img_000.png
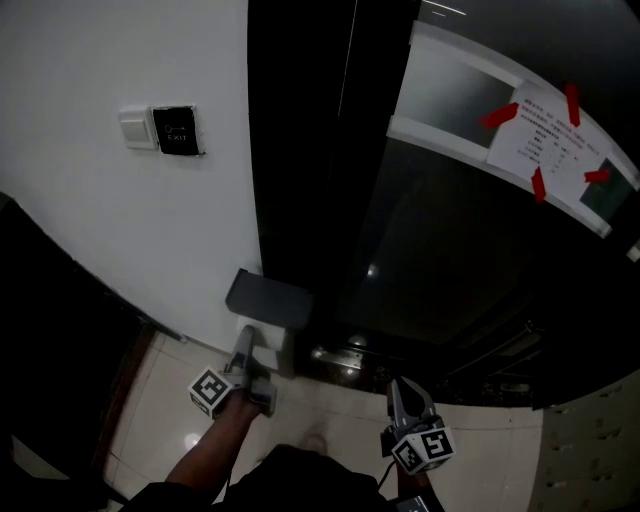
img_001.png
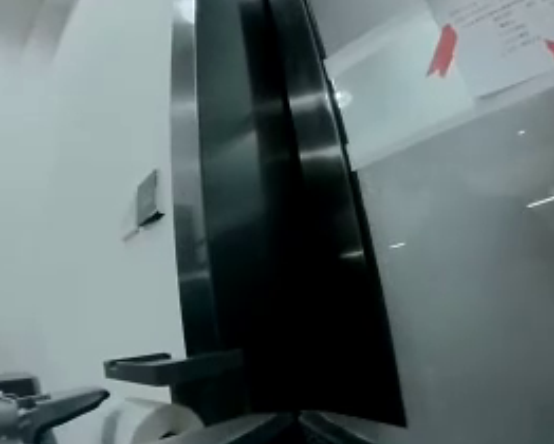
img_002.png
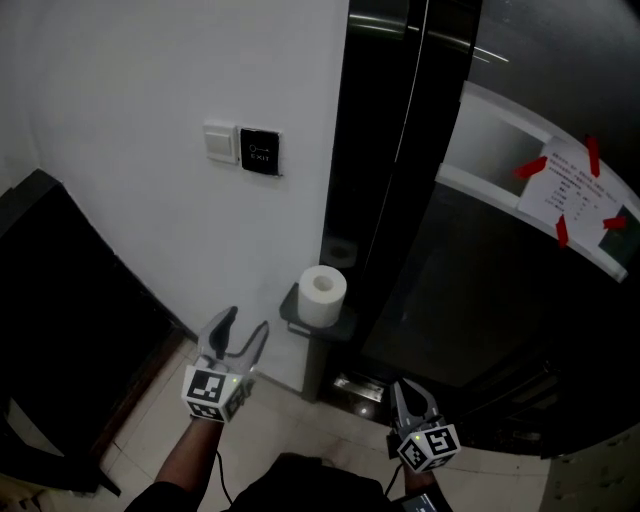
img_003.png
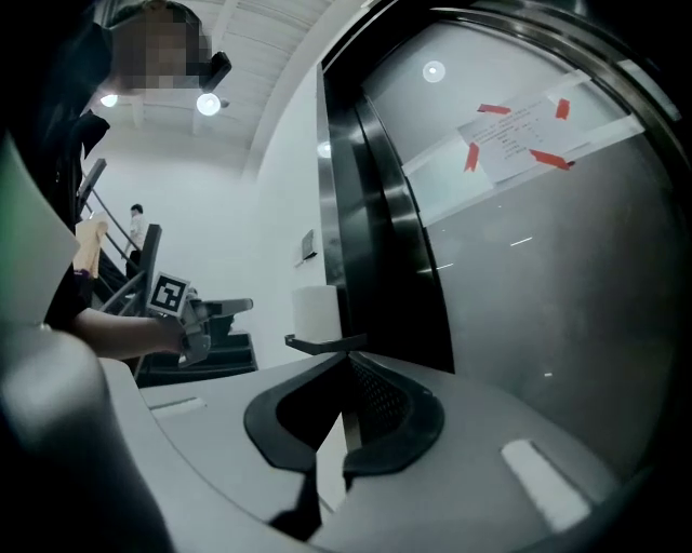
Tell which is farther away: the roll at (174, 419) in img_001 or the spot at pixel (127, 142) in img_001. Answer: spot at pixel (127, 142) in img_001
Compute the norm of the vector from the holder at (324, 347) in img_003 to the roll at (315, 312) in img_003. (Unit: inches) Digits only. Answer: 2.8
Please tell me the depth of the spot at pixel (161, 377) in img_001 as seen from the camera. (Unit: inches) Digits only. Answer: 10.0
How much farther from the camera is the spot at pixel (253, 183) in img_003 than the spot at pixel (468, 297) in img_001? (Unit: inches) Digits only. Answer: 119.2
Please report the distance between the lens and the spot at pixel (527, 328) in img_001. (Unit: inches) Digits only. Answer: 12.2
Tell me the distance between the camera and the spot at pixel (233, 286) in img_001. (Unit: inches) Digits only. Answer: 15.2
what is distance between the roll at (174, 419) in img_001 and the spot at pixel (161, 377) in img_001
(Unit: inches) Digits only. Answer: 2.3
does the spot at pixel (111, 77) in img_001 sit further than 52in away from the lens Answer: no
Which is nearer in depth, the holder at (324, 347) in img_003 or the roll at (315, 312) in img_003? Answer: holder
